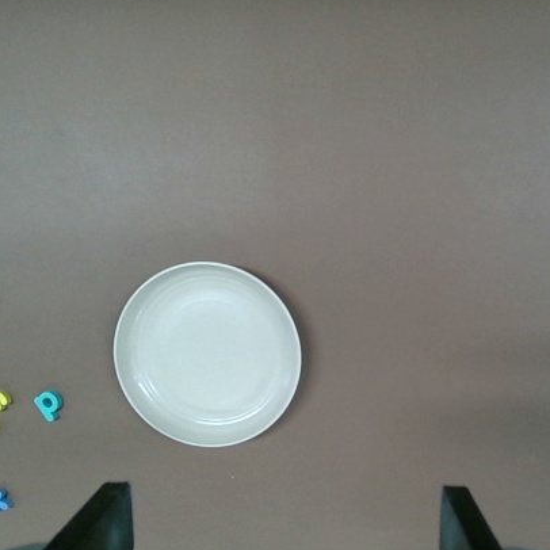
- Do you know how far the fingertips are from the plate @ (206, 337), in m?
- ~0.418 m
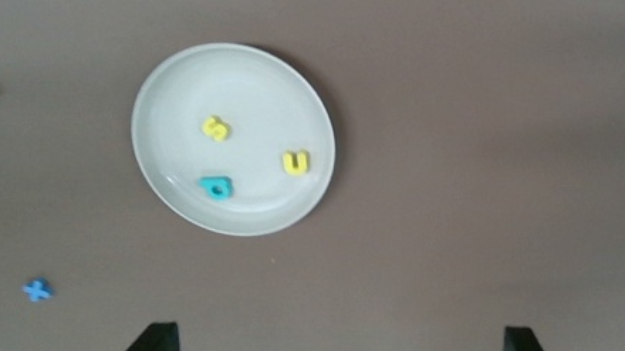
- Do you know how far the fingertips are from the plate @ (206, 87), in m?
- ~0.418 m
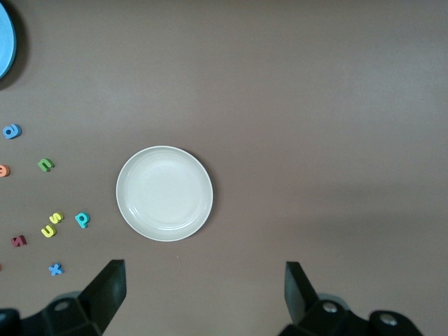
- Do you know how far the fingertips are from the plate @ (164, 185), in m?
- ~0.418 m
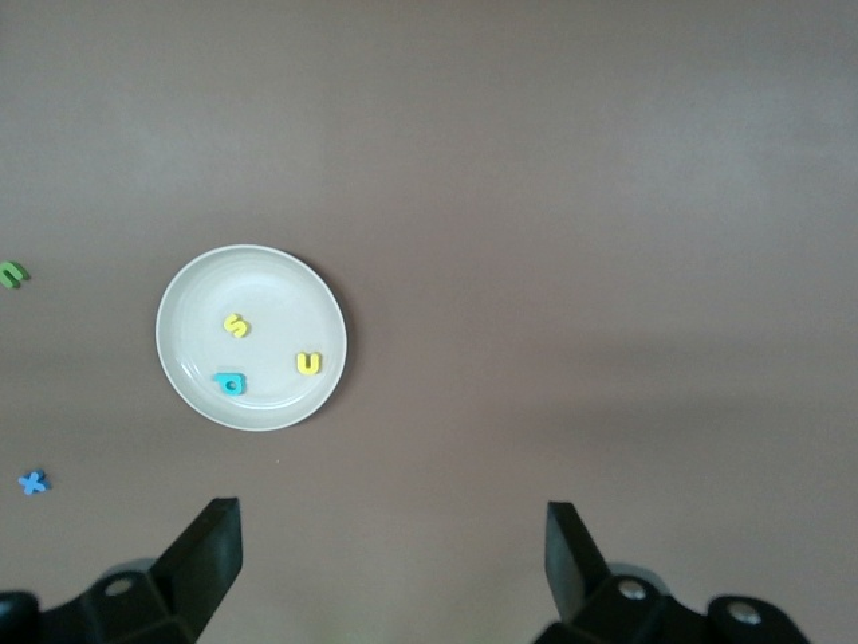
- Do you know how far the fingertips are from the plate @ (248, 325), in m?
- ~0.437 m
